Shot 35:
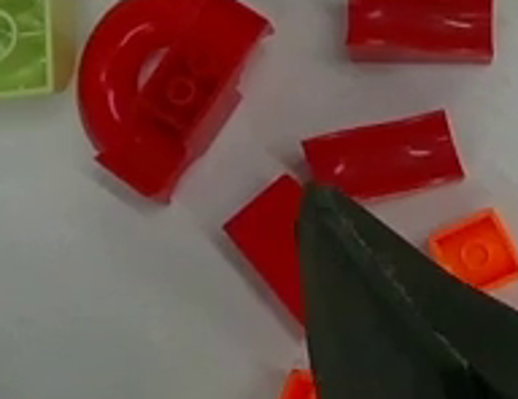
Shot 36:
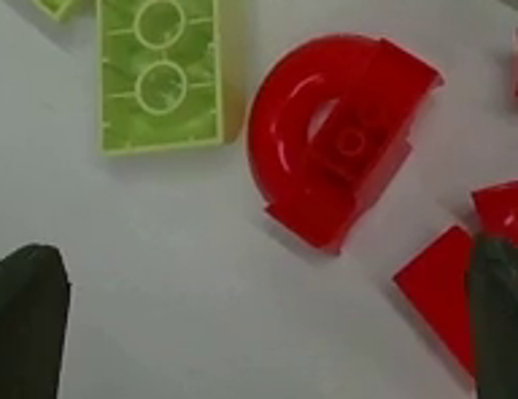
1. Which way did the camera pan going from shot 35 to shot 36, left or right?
Left
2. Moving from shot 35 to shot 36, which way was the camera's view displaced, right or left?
Left
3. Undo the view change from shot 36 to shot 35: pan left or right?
Left
